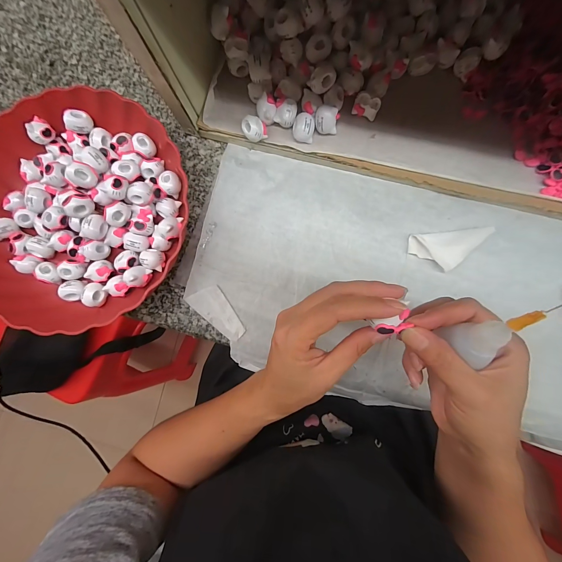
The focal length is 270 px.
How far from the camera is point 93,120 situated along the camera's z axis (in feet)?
0.993

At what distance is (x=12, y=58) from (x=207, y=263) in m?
0.371

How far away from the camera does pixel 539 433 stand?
267mm

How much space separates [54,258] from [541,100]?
0.523 meters

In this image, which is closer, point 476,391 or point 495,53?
point 476,391

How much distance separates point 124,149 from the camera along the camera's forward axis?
299mm

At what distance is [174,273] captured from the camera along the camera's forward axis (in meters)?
0.302

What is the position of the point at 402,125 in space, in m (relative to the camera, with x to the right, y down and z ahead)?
(0.125, -0.160, 0.281)

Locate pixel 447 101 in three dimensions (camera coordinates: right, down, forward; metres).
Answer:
(0.169, -0.182, 0.277)

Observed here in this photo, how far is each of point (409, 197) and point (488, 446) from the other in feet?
0.728

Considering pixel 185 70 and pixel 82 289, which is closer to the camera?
pixel 185 70

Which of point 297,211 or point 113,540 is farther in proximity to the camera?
point 297,211

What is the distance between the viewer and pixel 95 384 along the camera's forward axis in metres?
0.586

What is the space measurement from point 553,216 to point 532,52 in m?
0.154

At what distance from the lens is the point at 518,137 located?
0.866 ft

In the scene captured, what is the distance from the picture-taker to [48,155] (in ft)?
0.997

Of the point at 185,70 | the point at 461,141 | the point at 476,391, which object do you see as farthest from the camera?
the point at 461,141

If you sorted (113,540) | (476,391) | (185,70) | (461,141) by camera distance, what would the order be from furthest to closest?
(461,141), (185,70), (113,540), (476,391)

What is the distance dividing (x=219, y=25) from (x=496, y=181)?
0.300 m

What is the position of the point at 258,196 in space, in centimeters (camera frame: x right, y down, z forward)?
(-2.5, -9.3, 29.8)

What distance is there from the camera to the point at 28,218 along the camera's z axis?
30.3 centimetres

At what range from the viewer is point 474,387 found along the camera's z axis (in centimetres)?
16.1

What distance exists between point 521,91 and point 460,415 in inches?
11.77
